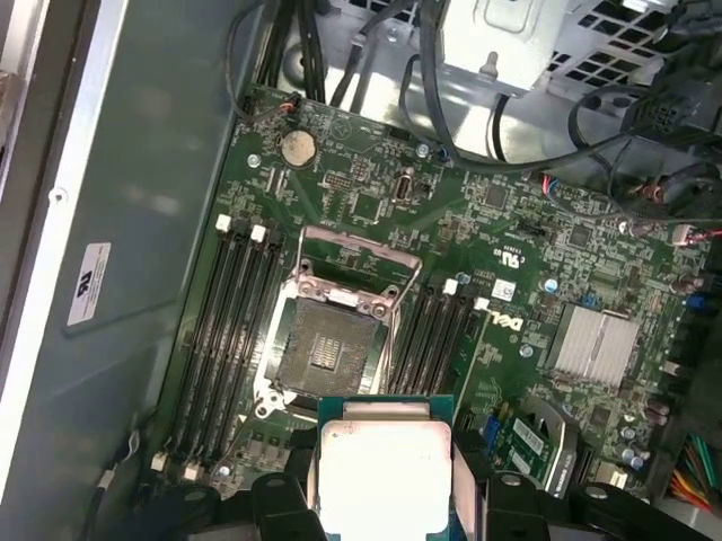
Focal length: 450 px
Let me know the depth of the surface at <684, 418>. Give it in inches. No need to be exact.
11 inches
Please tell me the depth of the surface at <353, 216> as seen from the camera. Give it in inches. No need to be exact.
11 inches
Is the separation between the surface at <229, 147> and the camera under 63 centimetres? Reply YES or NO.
YES
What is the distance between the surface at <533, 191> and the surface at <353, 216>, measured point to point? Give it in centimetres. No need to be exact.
11 centimetres
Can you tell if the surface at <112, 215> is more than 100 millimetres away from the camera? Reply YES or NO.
YES
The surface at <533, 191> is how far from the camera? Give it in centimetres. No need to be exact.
28 centimetres
